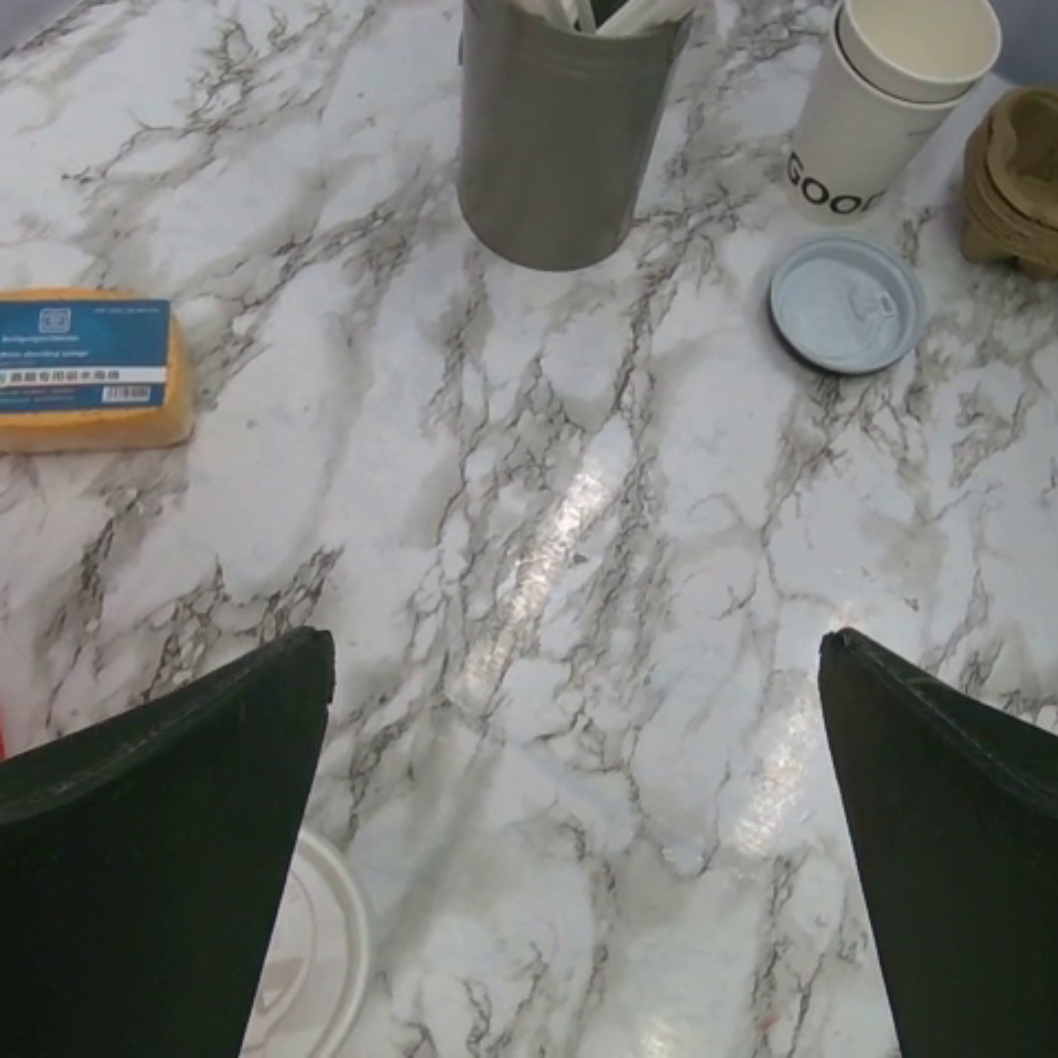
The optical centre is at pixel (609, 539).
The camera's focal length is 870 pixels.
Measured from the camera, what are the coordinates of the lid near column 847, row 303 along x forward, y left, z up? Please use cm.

(52.0, -14.3, 14.3)

